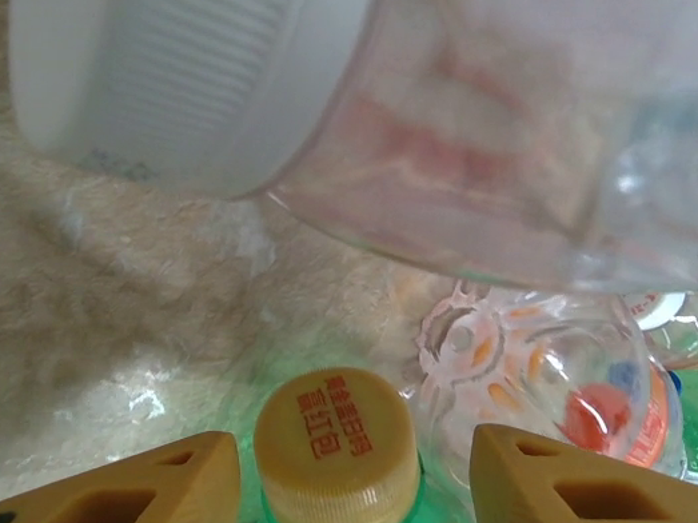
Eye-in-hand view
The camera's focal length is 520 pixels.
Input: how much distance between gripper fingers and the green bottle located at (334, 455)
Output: approx. 10 millimeters
